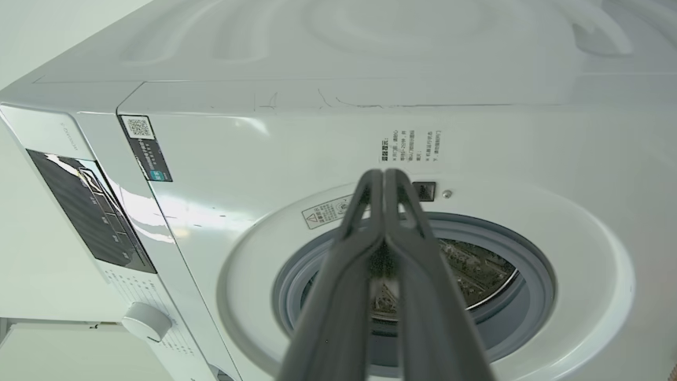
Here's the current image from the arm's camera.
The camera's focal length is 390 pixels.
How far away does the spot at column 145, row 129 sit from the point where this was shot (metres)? It's 0.310 m away.
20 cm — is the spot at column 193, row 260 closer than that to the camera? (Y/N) N.
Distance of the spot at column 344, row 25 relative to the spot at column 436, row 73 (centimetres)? Estimated: 16.3 cm.
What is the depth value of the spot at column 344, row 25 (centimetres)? The camera is 43.0 cm from the spot at column 344, row 25.
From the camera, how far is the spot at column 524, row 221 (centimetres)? 37.1 cm, roughly.
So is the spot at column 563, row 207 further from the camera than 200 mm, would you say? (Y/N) Y.
